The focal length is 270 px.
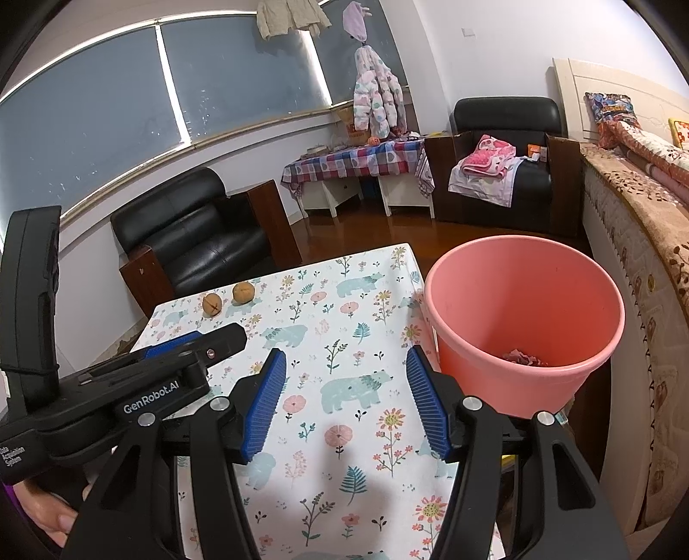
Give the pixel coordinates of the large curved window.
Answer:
[128,129]

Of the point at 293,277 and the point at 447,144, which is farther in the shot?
the point at 447,144

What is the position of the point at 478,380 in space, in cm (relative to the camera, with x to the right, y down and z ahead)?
(10.4, 7.6, 18.2)

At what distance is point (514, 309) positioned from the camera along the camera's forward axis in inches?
13.12

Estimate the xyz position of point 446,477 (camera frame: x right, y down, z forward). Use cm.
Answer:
(6.6, 12.8, 13.1)

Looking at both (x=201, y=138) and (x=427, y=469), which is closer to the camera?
(x=427, y=469)

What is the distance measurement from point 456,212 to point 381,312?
1402 millimetres

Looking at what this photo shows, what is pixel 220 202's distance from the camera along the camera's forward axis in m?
1.436

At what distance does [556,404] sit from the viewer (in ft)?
0.527

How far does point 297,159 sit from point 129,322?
1.960 m

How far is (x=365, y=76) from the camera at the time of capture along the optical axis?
1484mm

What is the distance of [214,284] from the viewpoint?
1118mm

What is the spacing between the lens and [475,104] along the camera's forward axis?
140.4cm

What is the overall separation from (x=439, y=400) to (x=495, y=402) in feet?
0.518

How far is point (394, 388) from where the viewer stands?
0.214 metres

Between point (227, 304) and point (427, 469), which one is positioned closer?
point (427, 469)

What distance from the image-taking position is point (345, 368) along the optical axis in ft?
0.825

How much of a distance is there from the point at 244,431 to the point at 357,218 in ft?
6.740
